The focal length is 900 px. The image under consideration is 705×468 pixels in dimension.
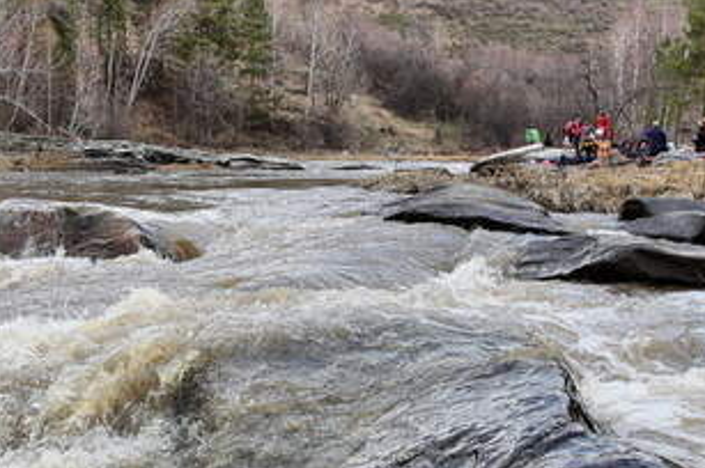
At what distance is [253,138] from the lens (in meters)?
57.9

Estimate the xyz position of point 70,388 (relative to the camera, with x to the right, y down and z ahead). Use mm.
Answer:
(-1782, 976, 5497)

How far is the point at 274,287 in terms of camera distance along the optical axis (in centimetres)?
813

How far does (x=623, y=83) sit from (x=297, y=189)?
4709 centimetres

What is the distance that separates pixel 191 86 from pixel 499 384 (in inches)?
2037

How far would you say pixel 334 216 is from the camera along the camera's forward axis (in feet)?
50.6

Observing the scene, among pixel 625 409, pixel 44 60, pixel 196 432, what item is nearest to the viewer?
pixel 196 432

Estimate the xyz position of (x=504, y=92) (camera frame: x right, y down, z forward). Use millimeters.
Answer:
(11505, -10720, 71799)

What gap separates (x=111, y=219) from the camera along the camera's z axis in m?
10.9

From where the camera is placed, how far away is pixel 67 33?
46839mm

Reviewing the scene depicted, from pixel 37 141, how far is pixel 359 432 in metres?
33.0

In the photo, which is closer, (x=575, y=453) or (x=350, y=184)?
(x=575, y=453)

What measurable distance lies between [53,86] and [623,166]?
102ft

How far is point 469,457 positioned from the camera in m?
4.33

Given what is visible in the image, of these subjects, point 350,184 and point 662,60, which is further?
point 662,60

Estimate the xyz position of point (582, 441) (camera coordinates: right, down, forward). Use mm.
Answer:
(1086, 995, 4319)

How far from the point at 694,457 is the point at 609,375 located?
5.71ft

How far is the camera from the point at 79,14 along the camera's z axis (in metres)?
47.0

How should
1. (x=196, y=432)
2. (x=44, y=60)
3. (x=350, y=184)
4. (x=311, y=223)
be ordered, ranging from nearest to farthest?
(x=196, y=432), (x=311, y=223), (x=350, y=184), (x=44, y=60)

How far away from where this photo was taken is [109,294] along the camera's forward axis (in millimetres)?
8005

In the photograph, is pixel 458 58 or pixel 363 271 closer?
pixel 363 271

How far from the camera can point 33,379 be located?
573cm

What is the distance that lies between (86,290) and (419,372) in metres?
3.93
